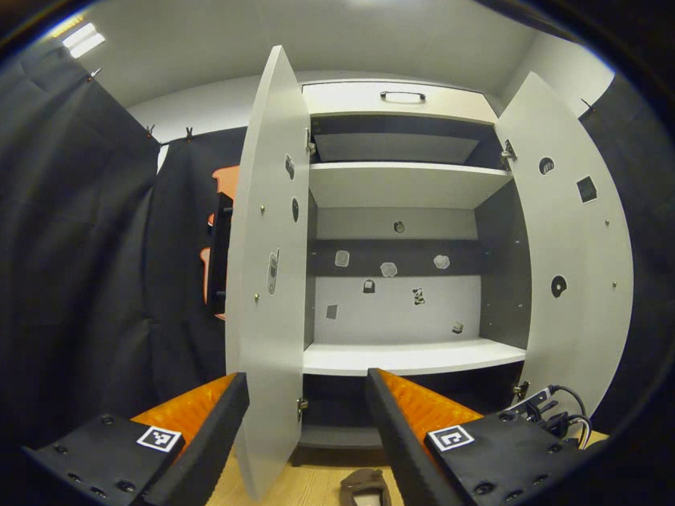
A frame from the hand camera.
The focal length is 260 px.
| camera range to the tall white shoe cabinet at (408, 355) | 52.1cm |
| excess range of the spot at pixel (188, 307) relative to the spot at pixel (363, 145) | 23.8cm |
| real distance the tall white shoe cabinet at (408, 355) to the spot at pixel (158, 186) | 120.6cm |
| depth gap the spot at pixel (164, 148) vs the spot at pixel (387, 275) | 34.5cm |
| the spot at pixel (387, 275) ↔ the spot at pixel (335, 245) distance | 18.1cm |
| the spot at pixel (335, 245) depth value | 74.4cm |
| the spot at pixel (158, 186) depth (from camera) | 92.0cm |
